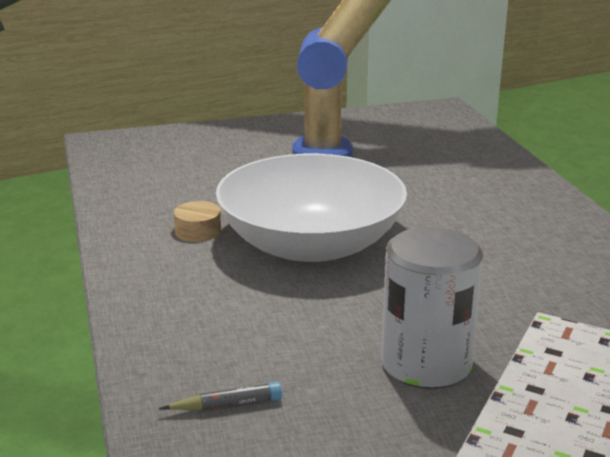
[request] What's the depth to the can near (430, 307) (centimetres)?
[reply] 70.6 cm.
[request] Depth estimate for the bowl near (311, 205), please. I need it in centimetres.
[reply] 101.7 cm.
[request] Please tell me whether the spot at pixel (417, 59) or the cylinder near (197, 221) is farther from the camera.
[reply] The spot at pixel (417, 59).
